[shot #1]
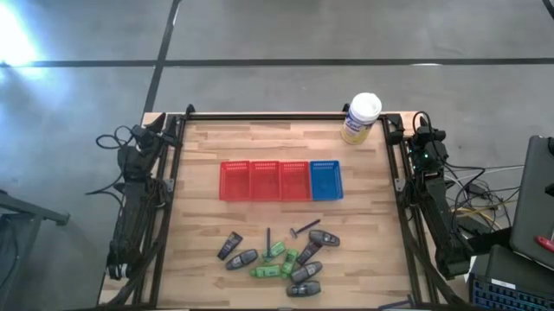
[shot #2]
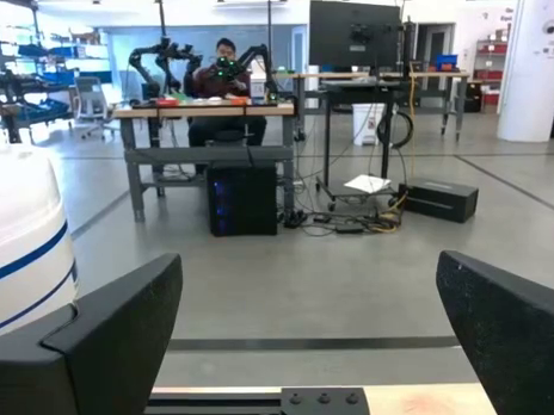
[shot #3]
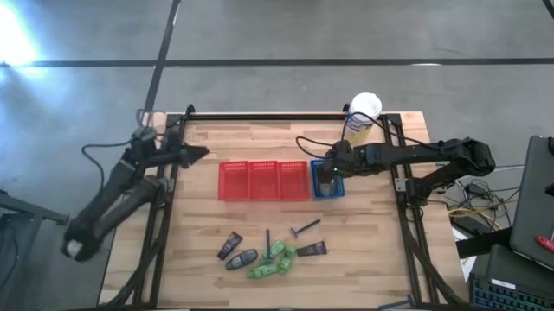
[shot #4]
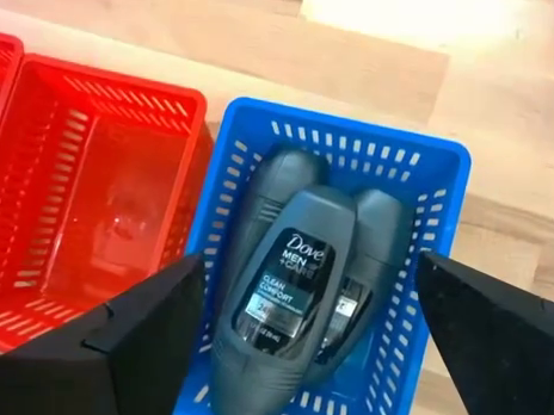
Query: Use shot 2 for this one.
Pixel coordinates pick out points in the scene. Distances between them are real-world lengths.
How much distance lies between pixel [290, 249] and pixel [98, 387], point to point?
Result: Estimated: 2.10m.
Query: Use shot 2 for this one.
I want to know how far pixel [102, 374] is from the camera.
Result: Close to 0.07m.
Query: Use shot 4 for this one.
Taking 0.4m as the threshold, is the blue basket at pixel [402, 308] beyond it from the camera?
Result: no
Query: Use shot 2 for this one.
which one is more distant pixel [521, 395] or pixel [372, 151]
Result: Pixel [372, 151] sits farther back.
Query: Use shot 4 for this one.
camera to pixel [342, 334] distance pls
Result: Close to 0.18m.
